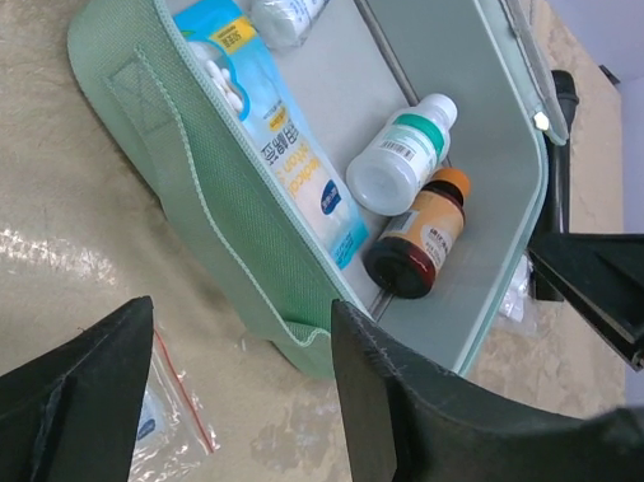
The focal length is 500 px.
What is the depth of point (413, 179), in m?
0.301
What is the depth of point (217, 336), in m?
0.263
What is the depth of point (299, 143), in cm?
28.3
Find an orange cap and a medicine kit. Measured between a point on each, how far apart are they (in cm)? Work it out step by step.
Orange cap: pixel (451, 174), depth: about 34.5 cm
Medicine kit: pixel (425, 20), depth: about 36.0 cm
Difference across the image: about 11.5 cm
Depth difference = 36.0 - 34.5 = 1.5 cm
Distance = sqrt(difference across the image^2 + depth difference^2) = sqrt(11.5^2 + 1.5^2) = 11.6 cm
